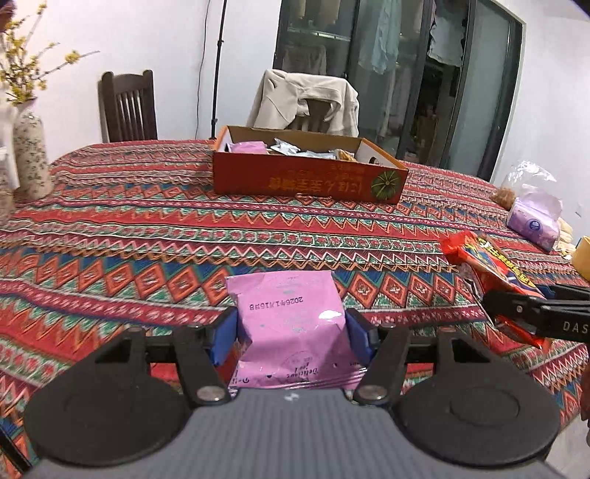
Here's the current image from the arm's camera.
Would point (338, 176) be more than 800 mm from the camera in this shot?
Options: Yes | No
No
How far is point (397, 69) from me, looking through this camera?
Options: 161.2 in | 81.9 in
81.9 in
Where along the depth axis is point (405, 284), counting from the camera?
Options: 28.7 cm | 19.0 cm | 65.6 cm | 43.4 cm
28.7 cm
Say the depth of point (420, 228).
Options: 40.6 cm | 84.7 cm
40.6 cm
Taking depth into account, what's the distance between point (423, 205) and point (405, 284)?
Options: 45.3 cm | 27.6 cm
27.6 cm
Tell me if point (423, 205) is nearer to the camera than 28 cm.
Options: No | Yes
No
